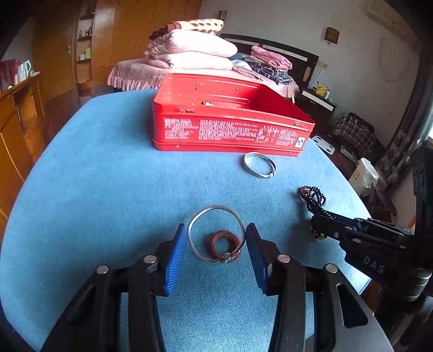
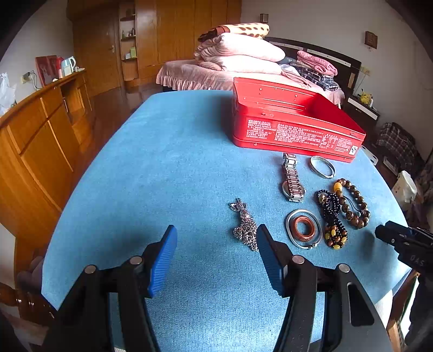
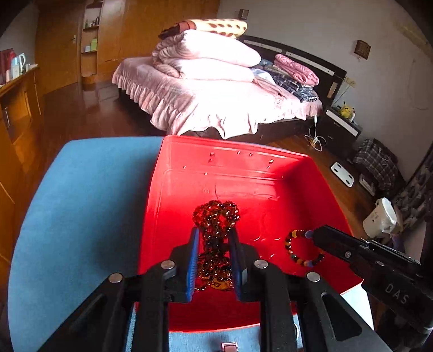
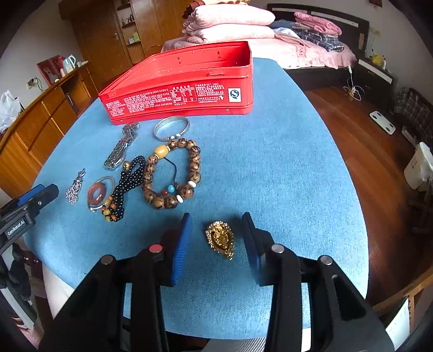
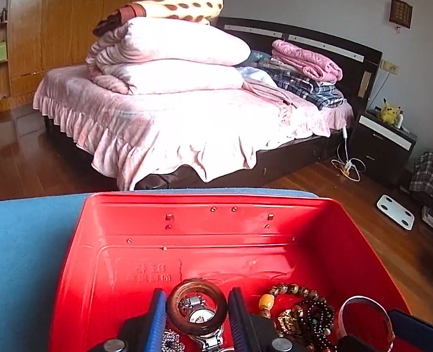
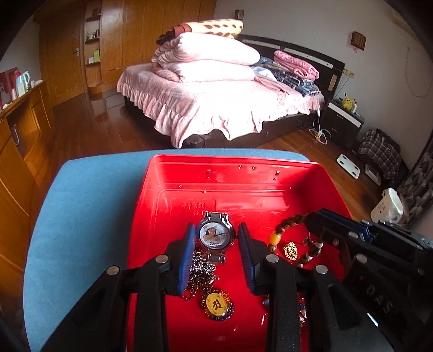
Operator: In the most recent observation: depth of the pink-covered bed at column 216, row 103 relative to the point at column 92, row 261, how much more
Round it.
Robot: I'd say 0.61 m.
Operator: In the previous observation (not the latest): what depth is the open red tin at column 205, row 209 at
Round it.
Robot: About 0.24 m from the camera.
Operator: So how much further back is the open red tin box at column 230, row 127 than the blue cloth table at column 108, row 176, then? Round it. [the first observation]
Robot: My estimate is 0.04 m.
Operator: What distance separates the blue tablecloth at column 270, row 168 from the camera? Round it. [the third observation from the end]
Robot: I'd say 0.15 m.
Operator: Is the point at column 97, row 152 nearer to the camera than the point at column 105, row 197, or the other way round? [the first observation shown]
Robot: The nearer one is the point at column 105, row 197.
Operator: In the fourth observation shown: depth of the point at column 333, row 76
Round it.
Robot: 1.16 m from the camera.
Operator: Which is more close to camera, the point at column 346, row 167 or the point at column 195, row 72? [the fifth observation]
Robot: The closer one is the point at column 195, row 72.
